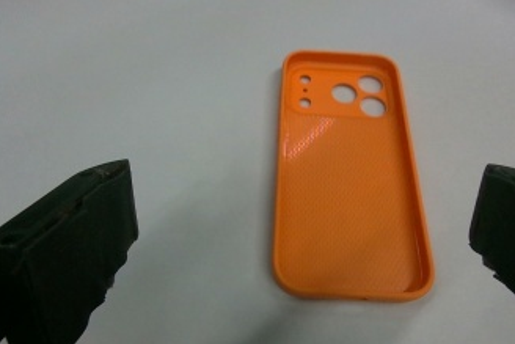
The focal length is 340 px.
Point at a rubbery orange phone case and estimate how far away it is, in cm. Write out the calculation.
Position in the image: (350, 236)
Edge pixels: (278, 173), (416, 178)
Apparent size = √((416 - 278)² + (178 - 173)²) = 138 px
True size ≈ 7.6 cm
Distance from the camera = focal length × true size / apparent size = 340 × 7.6 / 138 = 18.7 cm
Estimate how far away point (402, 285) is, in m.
0.16
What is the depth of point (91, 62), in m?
0.23
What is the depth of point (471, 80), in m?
0.23
